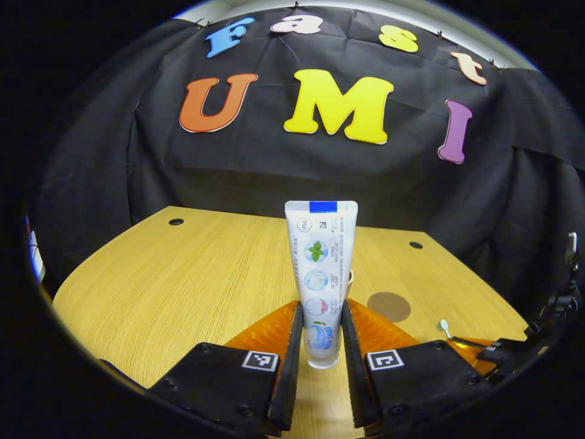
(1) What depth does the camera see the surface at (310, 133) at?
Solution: Approximately 0.559 m
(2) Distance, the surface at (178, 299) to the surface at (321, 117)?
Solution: Approximately 0.647 m
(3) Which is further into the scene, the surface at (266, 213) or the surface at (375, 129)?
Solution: The surface at (266, 213)
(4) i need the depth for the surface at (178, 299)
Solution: Approximately 0.275 m
